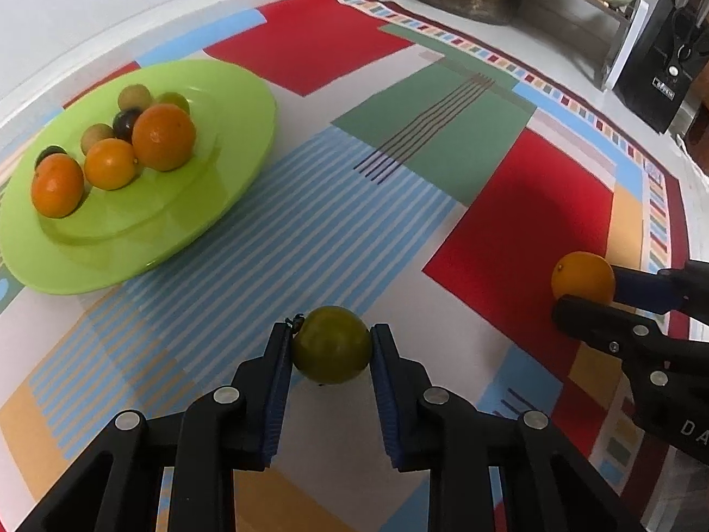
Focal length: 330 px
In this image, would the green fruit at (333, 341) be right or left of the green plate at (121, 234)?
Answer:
right
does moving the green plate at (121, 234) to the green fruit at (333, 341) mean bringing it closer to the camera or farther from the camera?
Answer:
closer
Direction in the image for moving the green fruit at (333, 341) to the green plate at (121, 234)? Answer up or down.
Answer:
up
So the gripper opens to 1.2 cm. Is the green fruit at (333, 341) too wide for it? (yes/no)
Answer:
yes
